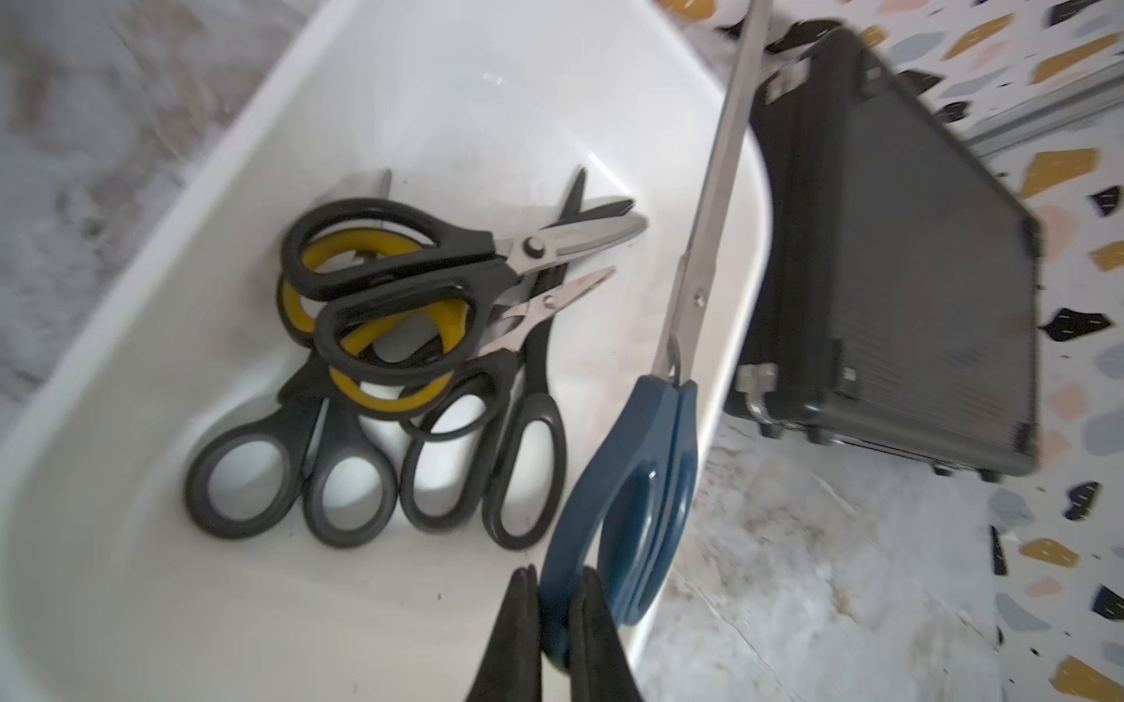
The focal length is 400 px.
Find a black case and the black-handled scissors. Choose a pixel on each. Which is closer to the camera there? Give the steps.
Black case: pixel (891, 325), depth ≈ 20.4 cm
Black-handled scissors: pixel (286, 430), depth ≈ 13.6 cm
Comparison: 13.6 < 20.4
Closer to the camera: black-handled scissors
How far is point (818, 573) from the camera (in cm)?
27.2
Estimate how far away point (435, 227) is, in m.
0.139
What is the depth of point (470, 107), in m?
0.171
